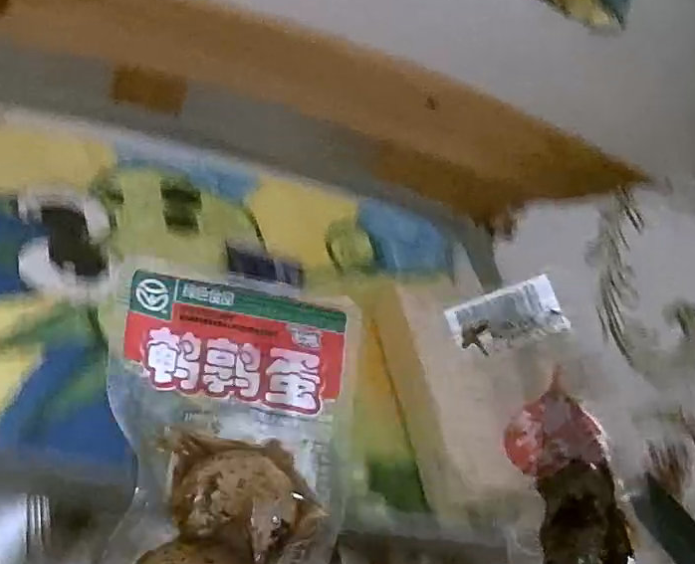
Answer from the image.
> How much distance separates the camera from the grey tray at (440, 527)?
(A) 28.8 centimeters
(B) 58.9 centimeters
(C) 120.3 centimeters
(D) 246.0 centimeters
A
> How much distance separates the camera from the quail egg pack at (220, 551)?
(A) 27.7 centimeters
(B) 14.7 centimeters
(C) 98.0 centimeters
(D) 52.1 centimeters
B
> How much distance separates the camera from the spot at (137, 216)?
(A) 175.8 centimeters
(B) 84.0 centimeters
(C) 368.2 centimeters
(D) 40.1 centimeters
D
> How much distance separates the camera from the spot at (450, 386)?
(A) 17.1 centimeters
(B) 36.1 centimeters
B
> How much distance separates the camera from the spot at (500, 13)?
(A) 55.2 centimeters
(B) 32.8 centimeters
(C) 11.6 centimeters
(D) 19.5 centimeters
A
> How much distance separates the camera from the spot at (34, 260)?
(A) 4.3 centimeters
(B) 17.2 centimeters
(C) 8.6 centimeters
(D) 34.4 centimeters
D
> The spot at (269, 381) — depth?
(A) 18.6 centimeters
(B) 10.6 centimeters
A
